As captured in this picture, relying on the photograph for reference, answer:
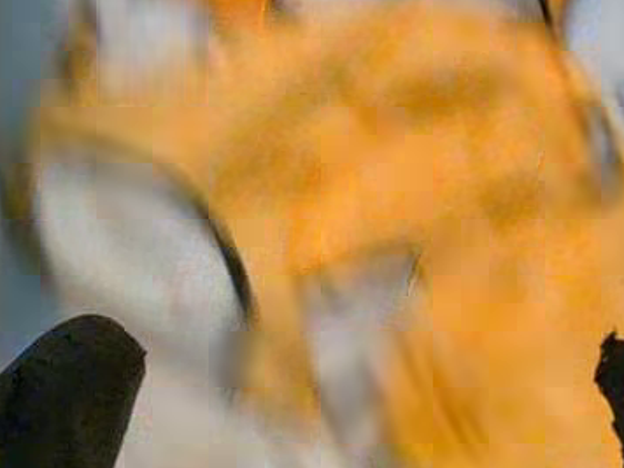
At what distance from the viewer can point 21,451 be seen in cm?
7.0

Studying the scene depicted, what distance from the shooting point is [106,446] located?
0.279ft

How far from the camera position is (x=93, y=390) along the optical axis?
0.09m

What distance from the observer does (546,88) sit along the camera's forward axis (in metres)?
0.33

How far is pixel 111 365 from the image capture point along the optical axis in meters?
0.09

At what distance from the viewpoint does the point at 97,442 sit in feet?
0.27

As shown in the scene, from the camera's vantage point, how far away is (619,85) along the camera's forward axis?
1.138 ft

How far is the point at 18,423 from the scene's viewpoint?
72 millimetres
